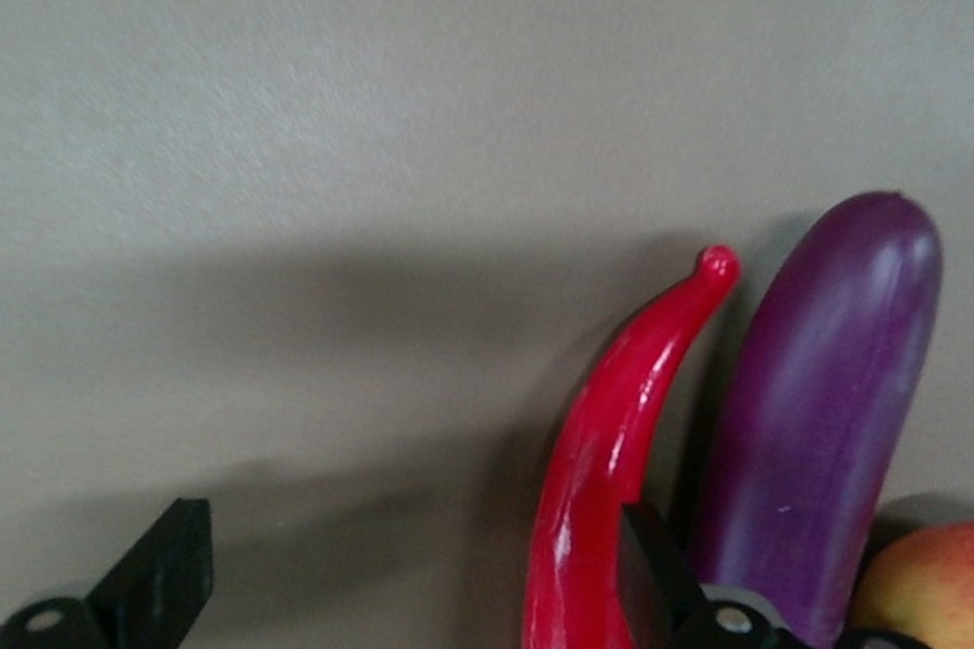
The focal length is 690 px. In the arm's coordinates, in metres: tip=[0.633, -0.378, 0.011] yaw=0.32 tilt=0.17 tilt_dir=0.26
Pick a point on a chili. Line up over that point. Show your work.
Chili: pixel (614, 444)
Going straight down, the gripper lands at: (409, 484)
Gap right in the picture ≈ 0.051 m
Gap up in the picture ≈ 0.013 m
Picture right, in the arm's axes = (cos(yaw), sin(yaw)) = (cos(0.32), sin(0.32)) = (0.949, 0.315)
Picture up, in the arm's axes = (-sin(yaw), cos(yaw)) = (-0.315, 0.949)
Move = gap right · picture right + gap up · picture up = 0.051 · (0.949, 0.315) + 0.013 · (-0.315, 0.949) = (0.044, 0.028) m
Target = tip + move = (0.633, -0.378) + (0.044, 0.028) = (0.677, -0.350) m
Distance to move = √(0.044² + 0.028²) = 0.052 m
Lined up before moving (within 0.02 m)? 0.052 ≥ 0.02, so no
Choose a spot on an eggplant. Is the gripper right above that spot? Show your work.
Eggplant: pixel (812, 425)
Going straight down, the gripper lands at: (409, 484)
Gap right in the picture ≈ 0.089 m
Gap up in the picture ≈ 0.022 m
Picture right, in the arm's axes = (cos(yaw), sin(yaw)) = (cos(0.32), sin(0.32)) = (0.949, 0.315)
Picture up, in the arm's axes = (-sin(yaw), cos(yaw)) = (-0.315, 0.949)
Move = gap right · picture right + gap up · picture up = 0.089 · (0.949, 0.315) + 0.022 · (-0.315, 0.949) = (0.078, 0.049) m
Target = tip + move = (0.633, -0.378) + (0.078, 0.049) = (0.711, -0.329) m
Distance to move = √(0.078² + 0.049²) = 0.092 m
Lined up (within 0.02 m)? 0.092 ≥ 0.02, so no
